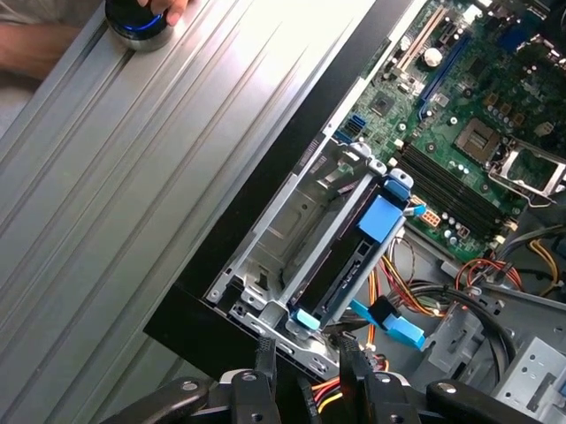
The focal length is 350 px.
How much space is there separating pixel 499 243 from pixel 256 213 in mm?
299

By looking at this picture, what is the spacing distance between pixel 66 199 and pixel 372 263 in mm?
331

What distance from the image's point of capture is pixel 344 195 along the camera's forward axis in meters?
0.33

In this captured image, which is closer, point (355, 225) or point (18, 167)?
point (355, 225)

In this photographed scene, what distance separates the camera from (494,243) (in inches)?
14.97

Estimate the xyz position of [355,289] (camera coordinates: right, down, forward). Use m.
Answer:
(0.050, 0.050, 0.241)

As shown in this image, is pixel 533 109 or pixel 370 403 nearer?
pixel 370 403

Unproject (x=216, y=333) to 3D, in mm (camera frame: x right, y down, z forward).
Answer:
(-40, 70, 210)

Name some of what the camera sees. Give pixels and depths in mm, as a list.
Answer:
- disk [347, 270]: 235 mm
- round black knob [137, 20]: 353 mm

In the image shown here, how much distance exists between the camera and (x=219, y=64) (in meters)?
0.39

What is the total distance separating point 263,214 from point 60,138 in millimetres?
293

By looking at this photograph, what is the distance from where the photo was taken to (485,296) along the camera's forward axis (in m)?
0.35

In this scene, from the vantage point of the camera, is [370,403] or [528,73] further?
[528,73]

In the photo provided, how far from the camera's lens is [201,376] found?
14.78 inches

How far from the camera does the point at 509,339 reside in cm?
27.8

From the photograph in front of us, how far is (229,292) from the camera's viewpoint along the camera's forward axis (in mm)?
215

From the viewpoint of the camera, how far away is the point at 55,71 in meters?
0.38

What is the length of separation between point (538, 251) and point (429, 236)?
0.332 ft
